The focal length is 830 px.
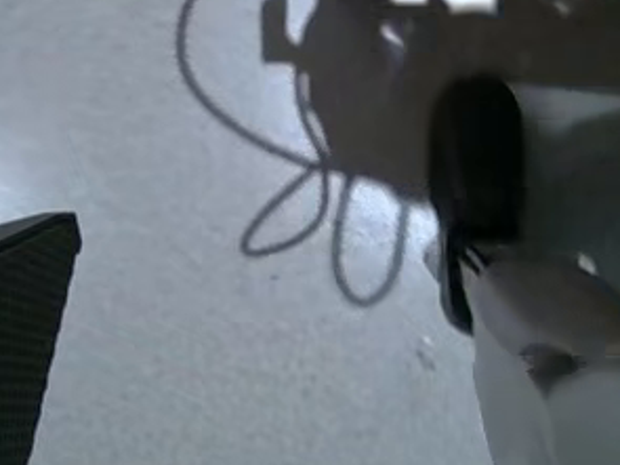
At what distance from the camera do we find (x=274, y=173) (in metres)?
0.52

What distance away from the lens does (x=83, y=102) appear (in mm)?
521

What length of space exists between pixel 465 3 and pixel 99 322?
0.31 meters

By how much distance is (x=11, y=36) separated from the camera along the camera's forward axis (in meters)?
0.51

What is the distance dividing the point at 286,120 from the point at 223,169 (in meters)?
0.05

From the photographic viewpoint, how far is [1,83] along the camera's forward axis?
52.1 centimetres

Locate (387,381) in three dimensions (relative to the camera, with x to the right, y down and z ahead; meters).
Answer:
(0.052, 0.098, 0.551)

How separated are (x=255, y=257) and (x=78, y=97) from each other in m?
0.15

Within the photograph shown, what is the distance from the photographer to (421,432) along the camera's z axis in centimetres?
55.8

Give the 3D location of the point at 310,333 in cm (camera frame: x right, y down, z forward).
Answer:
(0.0, 6.5, 54.5)

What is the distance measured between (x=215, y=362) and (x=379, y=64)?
8.80 inches

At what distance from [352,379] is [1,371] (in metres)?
0.47

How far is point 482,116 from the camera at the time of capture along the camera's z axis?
488 millimetres

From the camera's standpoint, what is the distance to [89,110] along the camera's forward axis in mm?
522

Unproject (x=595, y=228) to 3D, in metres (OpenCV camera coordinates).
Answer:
(0.183, -0.003, 0.520)

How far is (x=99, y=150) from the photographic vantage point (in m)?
0.53

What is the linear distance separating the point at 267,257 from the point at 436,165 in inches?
4.86

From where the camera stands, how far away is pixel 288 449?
1.855ft
